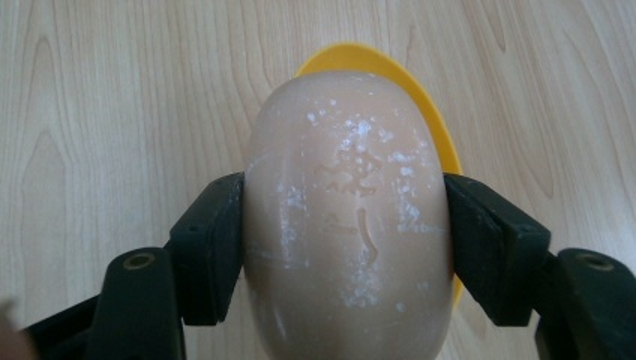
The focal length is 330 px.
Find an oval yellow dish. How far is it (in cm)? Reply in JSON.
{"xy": [354, 56], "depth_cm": 15.4}
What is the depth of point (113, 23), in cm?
19.9
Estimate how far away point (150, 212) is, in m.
0.178
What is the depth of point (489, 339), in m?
0.176
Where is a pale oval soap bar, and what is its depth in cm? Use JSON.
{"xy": [347, 231], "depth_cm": 6.9}
